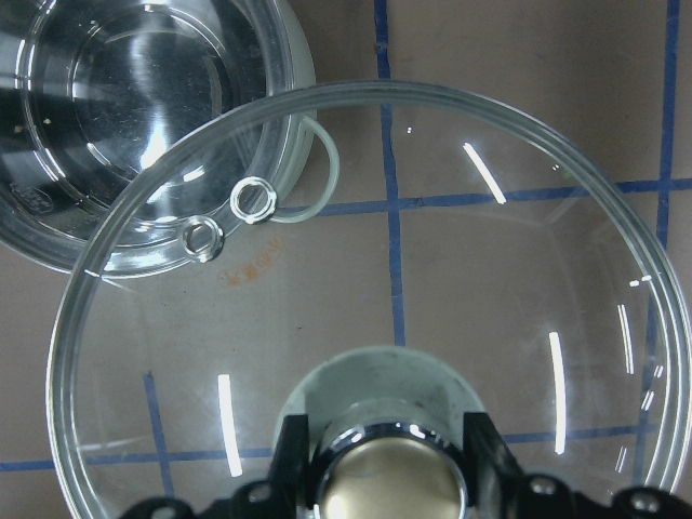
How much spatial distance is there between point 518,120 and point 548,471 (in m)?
0.436

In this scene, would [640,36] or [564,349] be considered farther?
[564,349]

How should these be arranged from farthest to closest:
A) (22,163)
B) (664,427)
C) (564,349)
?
(564,349)
(22,163)
(664,427)

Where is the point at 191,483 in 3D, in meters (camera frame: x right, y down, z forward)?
(-0.160, 0.230, 0.515)

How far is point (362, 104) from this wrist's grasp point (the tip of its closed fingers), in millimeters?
116

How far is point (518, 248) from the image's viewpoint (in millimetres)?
451

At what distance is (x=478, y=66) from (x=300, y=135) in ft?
0.616

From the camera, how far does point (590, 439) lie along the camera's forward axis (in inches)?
19.34

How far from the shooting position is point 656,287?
0.189 metres

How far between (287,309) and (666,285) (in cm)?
33.5

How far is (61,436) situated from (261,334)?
0.292 m

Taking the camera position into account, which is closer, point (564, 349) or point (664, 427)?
point (664, 427)

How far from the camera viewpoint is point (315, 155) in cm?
43.6

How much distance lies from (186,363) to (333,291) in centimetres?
16.0

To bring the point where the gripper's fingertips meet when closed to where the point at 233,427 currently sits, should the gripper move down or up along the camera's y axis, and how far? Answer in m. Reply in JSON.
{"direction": "down", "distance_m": 0.109}

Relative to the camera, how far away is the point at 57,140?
0.393 metres

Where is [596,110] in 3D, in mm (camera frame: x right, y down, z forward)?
(209, -125, 423)

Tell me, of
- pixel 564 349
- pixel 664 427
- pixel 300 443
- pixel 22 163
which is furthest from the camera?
pixel 564 349

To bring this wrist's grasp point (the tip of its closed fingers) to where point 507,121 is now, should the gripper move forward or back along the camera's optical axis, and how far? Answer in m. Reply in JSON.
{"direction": "forward", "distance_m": 0.022}

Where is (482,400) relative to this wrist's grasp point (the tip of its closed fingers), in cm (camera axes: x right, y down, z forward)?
(11.8, 7.9, 32.5)

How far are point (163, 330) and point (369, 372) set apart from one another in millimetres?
374

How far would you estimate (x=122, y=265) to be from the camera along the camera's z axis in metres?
0.328

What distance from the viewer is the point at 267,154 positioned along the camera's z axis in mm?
316

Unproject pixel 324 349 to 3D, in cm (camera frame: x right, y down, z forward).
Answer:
(-2.2, 8.6, 47.8)

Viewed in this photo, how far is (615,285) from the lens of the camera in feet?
1.496

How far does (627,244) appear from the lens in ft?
0.626
